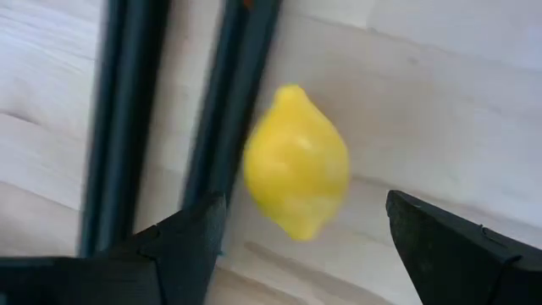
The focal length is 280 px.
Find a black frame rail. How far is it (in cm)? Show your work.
Location: (127, 127)
Opposite edges: (93, 124), (147, 131)
Span in the image = sqrt((147 - 93)^2 + (131 - 124)^2) = 54 px
Actual span ≈ 2.7 cm
Depth = focal length * actual span / span in the image = 280 * 2.7 / 54 = 14.0 cm
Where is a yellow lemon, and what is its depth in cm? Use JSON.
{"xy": [295, 161], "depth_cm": 10.1}
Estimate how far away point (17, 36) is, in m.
0.152
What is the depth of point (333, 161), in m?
0.105
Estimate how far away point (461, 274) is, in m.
0.070
